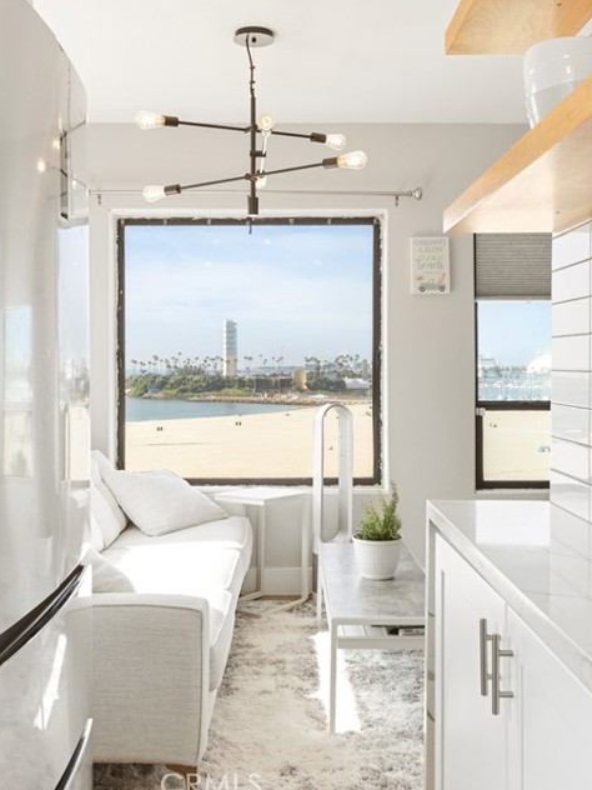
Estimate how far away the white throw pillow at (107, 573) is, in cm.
243.2
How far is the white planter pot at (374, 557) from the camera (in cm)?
313.9
